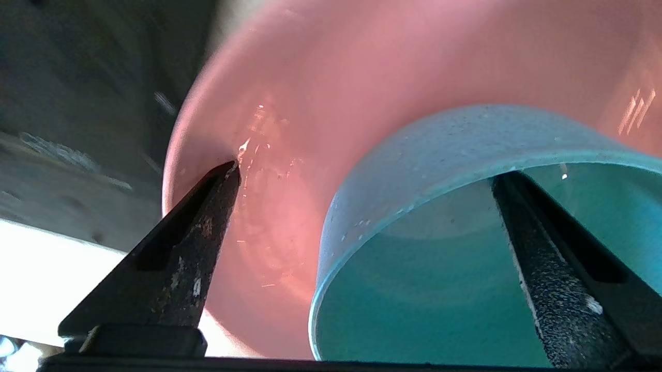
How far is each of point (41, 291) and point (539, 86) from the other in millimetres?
247

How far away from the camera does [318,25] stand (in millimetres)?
116

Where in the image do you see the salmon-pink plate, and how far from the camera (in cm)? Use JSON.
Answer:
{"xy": [320, 78], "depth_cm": 12.5}

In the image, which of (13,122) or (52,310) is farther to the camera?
(52,310)

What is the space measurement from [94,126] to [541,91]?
16.9 centimetres

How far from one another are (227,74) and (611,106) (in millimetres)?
145

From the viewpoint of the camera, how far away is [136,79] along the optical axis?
11.3 centimetres

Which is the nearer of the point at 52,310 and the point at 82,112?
the point at 82,112

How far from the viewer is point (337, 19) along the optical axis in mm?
116

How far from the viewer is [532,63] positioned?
12.4cm

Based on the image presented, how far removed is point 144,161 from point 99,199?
37mm

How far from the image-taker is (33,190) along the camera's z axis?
0.145m

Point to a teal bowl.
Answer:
(439,150)

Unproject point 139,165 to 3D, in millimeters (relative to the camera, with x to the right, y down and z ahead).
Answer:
(-77, -10, 133)

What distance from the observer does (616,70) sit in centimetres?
12.3

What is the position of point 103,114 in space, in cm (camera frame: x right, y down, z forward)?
(-8.3, -2.8, 12.0)

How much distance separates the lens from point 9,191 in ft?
0.475

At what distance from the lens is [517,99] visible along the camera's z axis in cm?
12.8

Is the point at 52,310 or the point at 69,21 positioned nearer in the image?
the point at 69,21
